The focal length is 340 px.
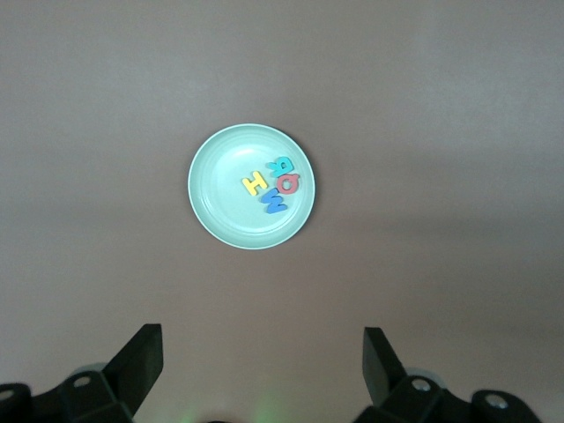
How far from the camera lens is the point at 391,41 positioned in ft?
1.624

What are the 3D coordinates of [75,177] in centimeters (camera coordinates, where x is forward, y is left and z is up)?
(56.8, 35.1, 6.3)

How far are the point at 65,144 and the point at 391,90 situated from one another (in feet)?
1.727

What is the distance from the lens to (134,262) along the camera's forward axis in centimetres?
60.4

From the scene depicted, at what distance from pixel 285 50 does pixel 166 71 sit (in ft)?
0.609

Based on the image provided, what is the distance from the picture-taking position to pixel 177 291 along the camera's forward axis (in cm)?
61.4

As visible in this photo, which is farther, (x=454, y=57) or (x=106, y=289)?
(x=106, y=289)

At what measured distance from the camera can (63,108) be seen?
21.26 inches

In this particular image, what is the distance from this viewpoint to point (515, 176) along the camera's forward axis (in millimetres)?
537

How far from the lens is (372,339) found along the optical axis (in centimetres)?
13.6

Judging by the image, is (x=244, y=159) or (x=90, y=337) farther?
(x=90, y=337)

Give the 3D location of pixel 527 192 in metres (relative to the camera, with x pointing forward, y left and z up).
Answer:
(0.543, -0.389, 0.036)

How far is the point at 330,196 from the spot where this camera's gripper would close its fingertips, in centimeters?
41.3

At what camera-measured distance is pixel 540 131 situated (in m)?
0.518

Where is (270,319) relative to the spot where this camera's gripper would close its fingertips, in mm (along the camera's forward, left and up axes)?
(456, 15, -127)

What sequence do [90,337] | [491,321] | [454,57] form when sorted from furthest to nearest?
[90,337]
[491,321]
[454,57]

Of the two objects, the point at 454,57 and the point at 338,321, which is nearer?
the point at 454,57

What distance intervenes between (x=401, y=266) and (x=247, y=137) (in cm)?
33.7

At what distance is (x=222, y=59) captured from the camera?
511 mm

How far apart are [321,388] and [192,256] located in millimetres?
354

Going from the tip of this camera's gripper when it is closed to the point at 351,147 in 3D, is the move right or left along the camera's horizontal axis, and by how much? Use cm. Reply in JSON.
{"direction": "right", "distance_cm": 11.5}

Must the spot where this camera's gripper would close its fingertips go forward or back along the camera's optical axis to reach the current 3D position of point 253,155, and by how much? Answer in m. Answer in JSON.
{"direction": "forward", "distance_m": 0.378}

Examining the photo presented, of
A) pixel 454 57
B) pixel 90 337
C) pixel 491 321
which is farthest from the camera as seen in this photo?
pixel 90 337

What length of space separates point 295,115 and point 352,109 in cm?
8.7

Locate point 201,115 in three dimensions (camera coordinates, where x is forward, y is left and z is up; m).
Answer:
(0.534, 0.130, 0.155)

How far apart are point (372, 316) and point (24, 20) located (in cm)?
73.1

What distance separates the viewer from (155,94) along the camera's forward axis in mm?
528
